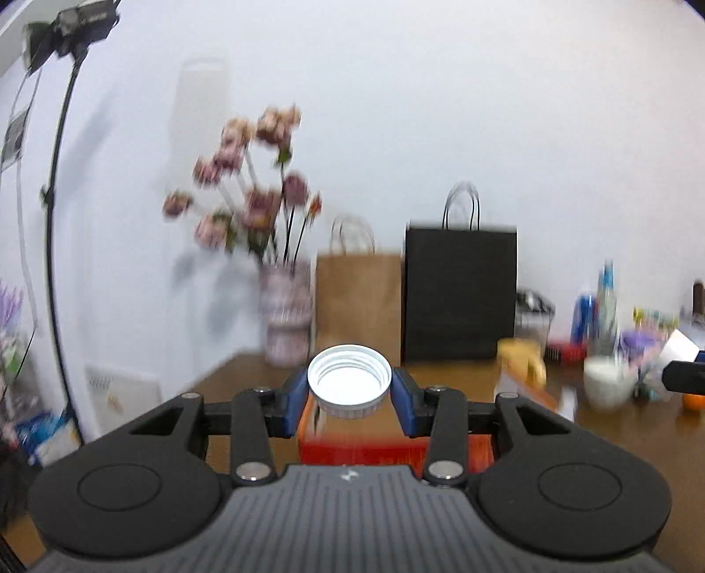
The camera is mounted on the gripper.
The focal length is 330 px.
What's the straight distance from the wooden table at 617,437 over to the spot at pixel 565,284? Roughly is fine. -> 518 mm
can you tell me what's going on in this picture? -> a black gripper with blue fingertips is holding a round white lid in front of a brown table with an open box, paper bags, a vase of flowers and assorted clutter on it.
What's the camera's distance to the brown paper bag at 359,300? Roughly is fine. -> 767 mm
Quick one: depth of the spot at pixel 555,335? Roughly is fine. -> 794 mm
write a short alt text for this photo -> a robot gripper holds a white lid near a cluttered table.
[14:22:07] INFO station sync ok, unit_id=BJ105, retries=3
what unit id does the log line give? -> the unit id is BJ105.
